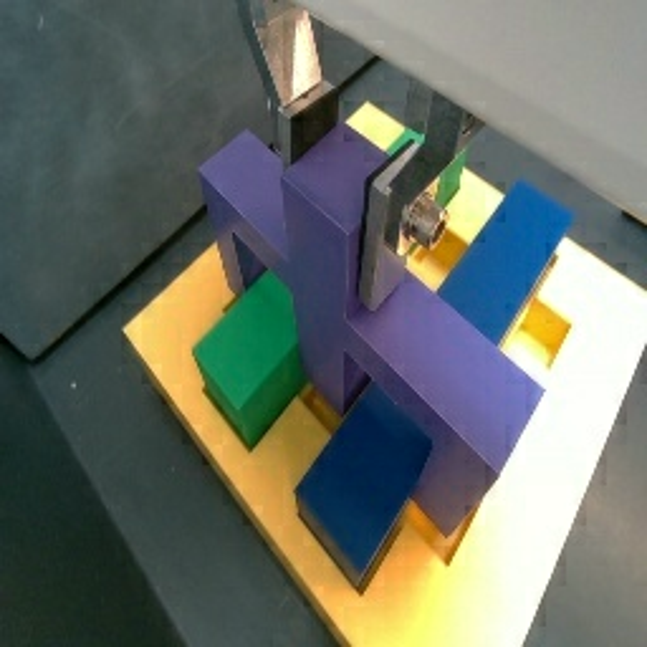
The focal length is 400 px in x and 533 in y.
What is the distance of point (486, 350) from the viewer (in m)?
0.139

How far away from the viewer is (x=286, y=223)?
145 mm

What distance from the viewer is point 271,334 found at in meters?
0.196

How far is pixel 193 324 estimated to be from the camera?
23.5 centimetres

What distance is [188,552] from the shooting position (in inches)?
9.08

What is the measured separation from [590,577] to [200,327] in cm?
24.7

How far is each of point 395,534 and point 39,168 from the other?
29.8 centimetres

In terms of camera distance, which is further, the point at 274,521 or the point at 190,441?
the point at 190,441

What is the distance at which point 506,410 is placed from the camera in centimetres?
13.0

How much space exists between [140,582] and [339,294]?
0.578ft

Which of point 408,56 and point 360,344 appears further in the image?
point 360,344

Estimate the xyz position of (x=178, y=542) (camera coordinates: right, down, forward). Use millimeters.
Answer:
(-82, 96, 233)

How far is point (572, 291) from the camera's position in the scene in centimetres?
24.0

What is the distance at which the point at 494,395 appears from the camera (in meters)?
0.132

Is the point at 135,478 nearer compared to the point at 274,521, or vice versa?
the point at 274,521

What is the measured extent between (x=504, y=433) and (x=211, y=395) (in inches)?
5.84

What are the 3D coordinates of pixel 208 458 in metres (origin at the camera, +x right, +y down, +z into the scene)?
(-0.062, 0.058, 0.229)
